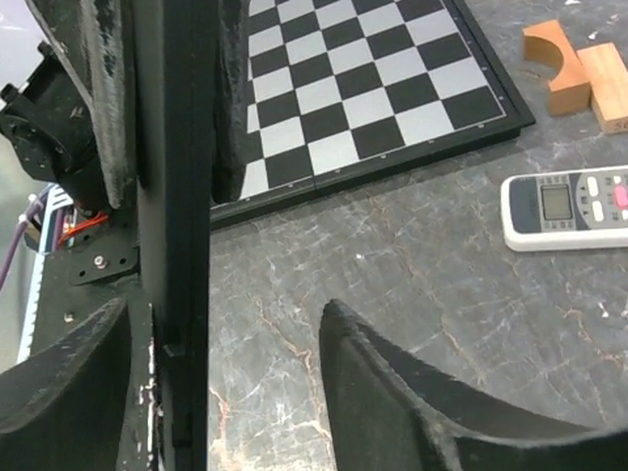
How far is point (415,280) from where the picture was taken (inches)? Depth: 15.4 inches.
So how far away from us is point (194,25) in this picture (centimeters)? Depth: 8.6 centimeters.
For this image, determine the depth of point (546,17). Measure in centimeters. It's about 50.0 centimeters away.
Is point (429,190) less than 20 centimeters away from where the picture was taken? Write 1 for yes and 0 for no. 0
